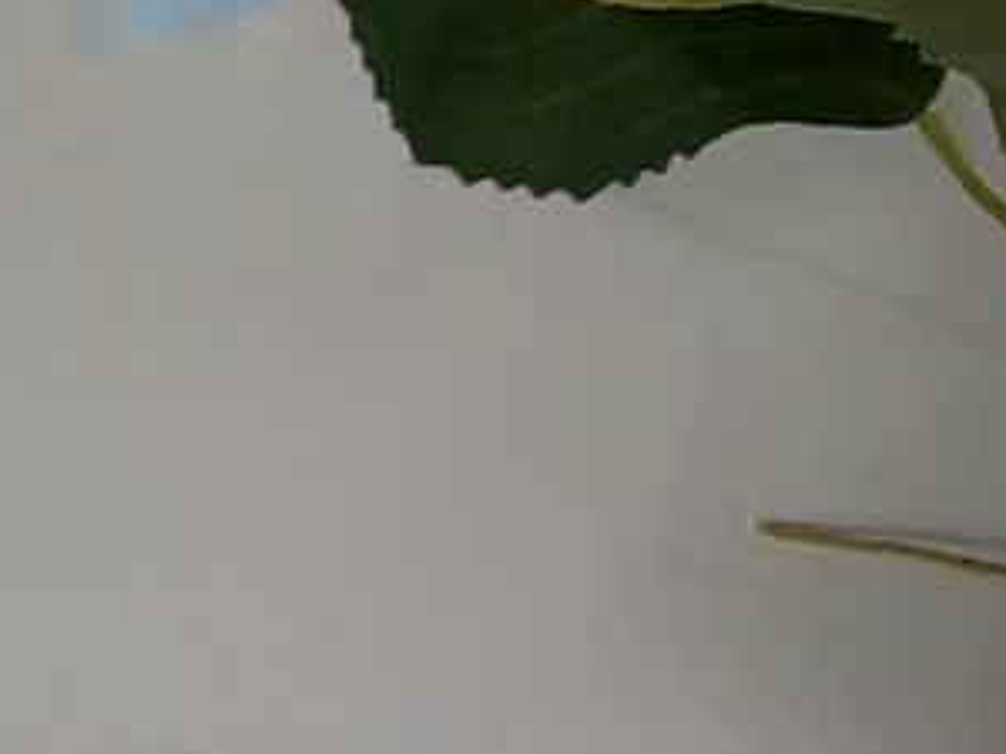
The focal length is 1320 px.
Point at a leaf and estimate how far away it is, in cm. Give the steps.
Location: (474, 82)
Edge pixels: (615, 184), (640, 11)
Size in pixels = √((640 − 615)² + (184 − 11)²) = 175 px
Real size ≈ 2.2 cm
Distance from the camera = focal length × real size / size in pixels = 1320 × 2.2 / 175 = 16.6 cm
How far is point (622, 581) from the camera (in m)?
0.315
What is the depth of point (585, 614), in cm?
33.1
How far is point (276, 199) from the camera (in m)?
0.262
